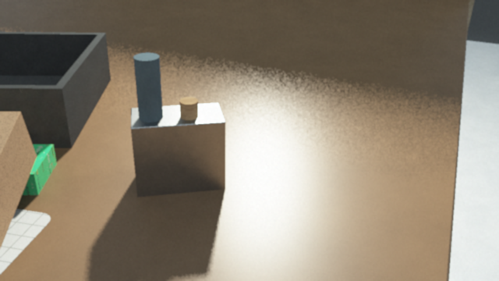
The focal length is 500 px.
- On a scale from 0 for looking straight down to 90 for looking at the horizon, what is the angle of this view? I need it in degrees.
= 62
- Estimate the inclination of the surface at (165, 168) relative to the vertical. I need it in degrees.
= 0
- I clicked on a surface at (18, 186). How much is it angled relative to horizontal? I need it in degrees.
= 90
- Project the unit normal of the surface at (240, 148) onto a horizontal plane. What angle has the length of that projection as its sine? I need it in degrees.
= 0
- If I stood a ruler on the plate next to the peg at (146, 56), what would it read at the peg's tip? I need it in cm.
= 5
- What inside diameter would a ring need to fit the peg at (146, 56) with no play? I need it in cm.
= 2
